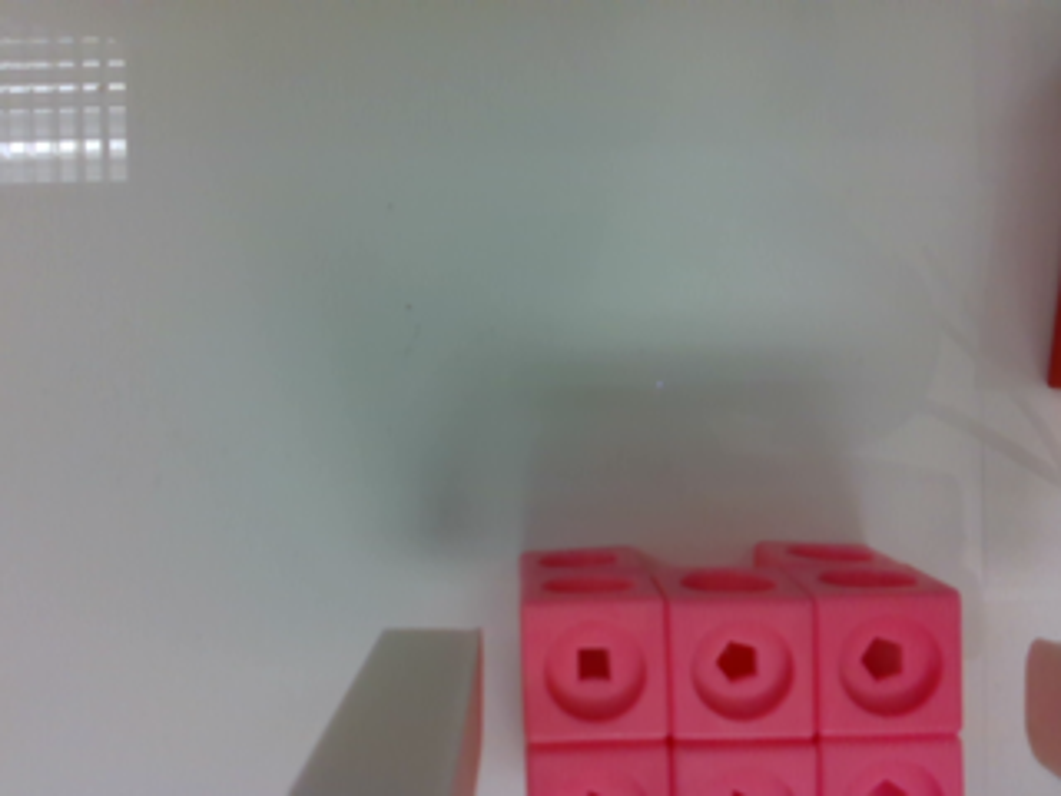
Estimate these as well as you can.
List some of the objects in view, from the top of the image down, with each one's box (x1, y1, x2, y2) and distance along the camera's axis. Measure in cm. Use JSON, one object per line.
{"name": "pink plastic cube", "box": [756, 541, 895, 570], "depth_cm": 16.4}
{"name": "red object", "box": [521, 541, 962, 796], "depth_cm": 13.7}
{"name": "pink plastic cube", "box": [521, 547, 647, 577], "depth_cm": 16.7}
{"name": "pink plastic cube", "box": [656, 567, 816, 740], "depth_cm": 13.9}
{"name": "pink plastic cube", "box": [789, 567, 962, 736], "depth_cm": 13.9}
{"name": "pink plastic cube", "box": [521, 574, 666, 743], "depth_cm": 13.8}

